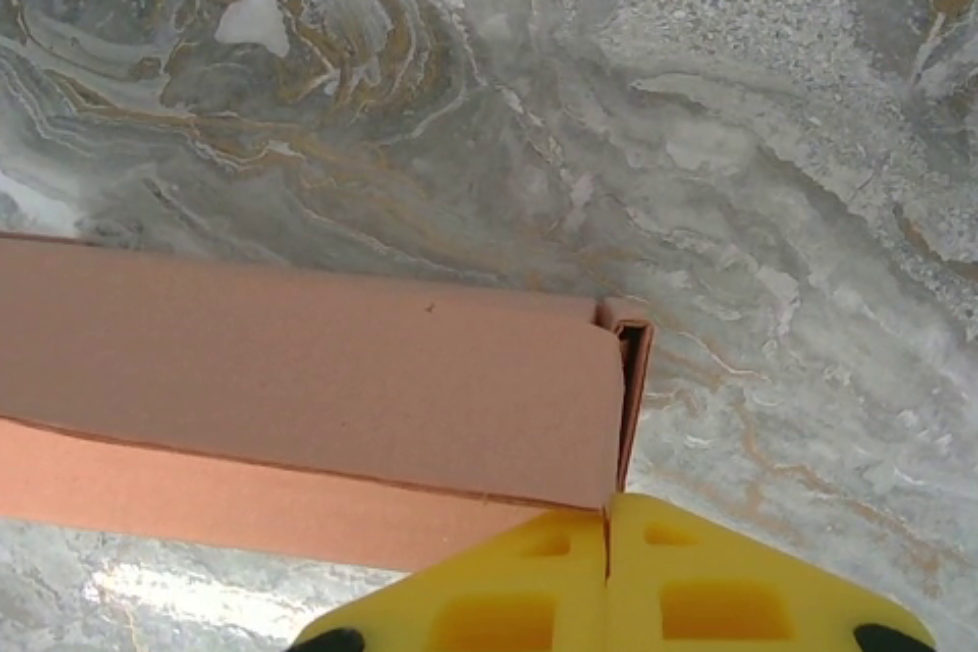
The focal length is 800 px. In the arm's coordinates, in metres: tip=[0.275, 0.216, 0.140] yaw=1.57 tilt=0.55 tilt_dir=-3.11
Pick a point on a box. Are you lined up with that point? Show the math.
Box: pixel (357, 420)
Where the gripper would land: (613, 417)
Error right in the image ≈ -0.031 m
Error up in the image ≈ 0.014 m
Image right, in the arm's axes = (cos(yaw), sin(yaw)) = (cos(1.57), sin(1.57)) = (0.001, 1.000)
Image up, in the arm's axes = (-sin(yaw), cos(yaw)) = (-1.000, 0.001)
Move = error right × image right + error up × image up = -0.031 × (0.001, 1.000) + 0.014 × (-1.000, 0.001) = (-0.014, -0.031) m
New position = tip + move = (0.275, 0.216) + (-0.014, -0.031) = (0.261, 0.185) m
Distance to move = √((-0.014)² + (-0.031)²) = 0.034 m
Lined up (within 0.02 m)? 0.034 ≥ 0.02, so no
